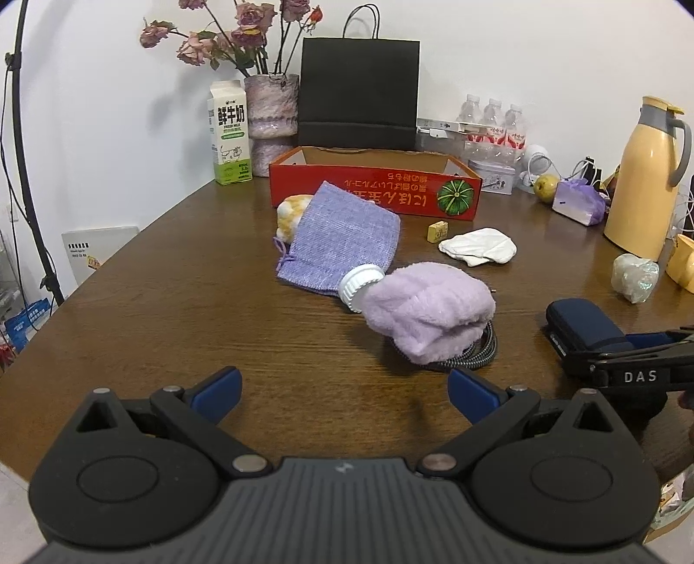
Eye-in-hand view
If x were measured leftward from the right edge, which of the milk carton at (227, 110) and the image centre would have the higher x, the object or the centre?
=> the object
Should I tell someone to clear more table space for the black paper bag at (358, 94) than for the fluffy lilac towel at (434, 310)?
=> yes
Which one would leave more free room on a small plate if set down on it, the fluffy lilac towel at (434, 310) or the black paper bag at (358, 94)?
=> the fluffy lilac towel
